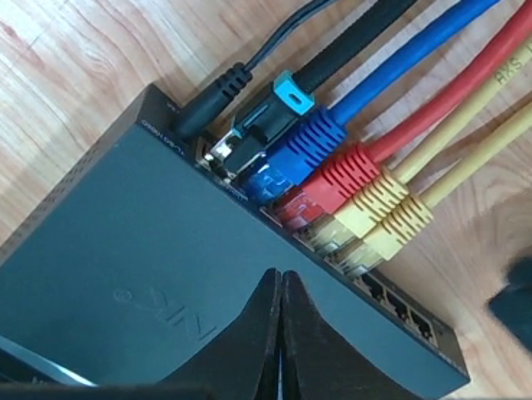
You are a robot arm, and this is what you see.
**Question:** How far away does the red plug sit from the point where this was shot, in m?
**Answer:** approx. 0.166 m

**Question:** From the image, estimate how long the red plug really is. Use m.
**Answer:** approx. 0.033 m

